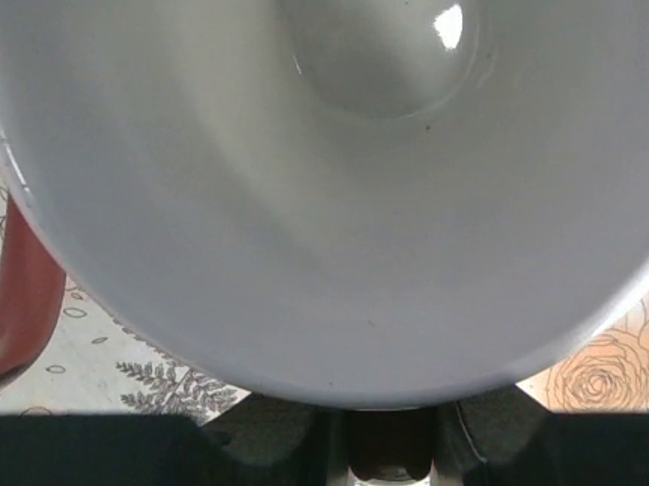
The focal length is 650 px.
Operator: Tell me if the point at column 68, row 107 is beyond 8 in from the camera. Answer yes or no.
Robot: No.
Operator: How far away from the viewer does the point at column 460, row 431 sit, in inches?
Robot: The point at column 460, row 431 sits about 3.1 in away.
Operator: Which one's nearer, the point at column 149, row 267 or the point at column 279, row 35?
Robot: The closer one is the point at column 149, row 267.
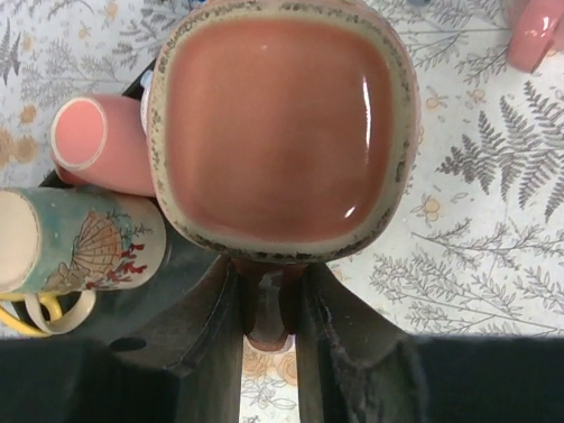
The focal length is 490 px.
Operator: Tell me if the point at column 382, row 201 is beyond 6 in from the camera. Answer yes or no.
Robot: No.
Operator: How far away from the viewer does the point at column 325, row 176 sit, in inches?
Robot: The point at column 325, row 176 sits about 3.5 in away.
Operator: Which one's nearer, the point at column 182, row 304 or the point at column 480, row 202?
Robot: The closer one is the point at column 182, row 304.
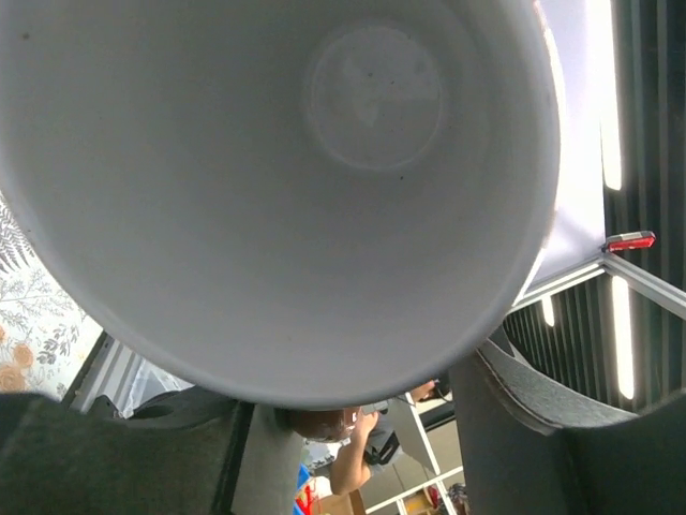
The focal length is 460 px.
Operator: Tell me if the point at column 520, row 39 is beyond 4 in from the camera. Answer yes or no.
Robot: No.
Operator: How far away from the viewer does the point at column 8, row 212 sit, in inches?
Robot: The point at column 8, row 212 sits about 25.1 in away.
Operator: Which one's nearer, the point at column 94, row 104 or the point at column 385, row 164?
Robot: The closer one is the point at column 94, row 104.
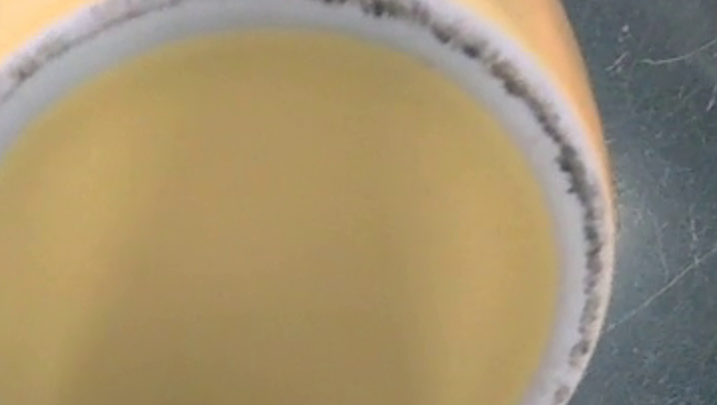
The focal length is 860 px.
Operator: Tell me if the point at column 445, row 255 is beyond 1 in from the camera. Answer yes or no.
Robot: Yes.
Operator: How far away from the viewer does the point at column 257, row 241 sit, in inches?
Robot: The point at column 257, row 241 sits about 2.5 in away.
Operator: Which one's nearer, the point at column 681, row 139 or the point at column 345, row 347?
Robot: The closer one is the point at column 345, row 347.
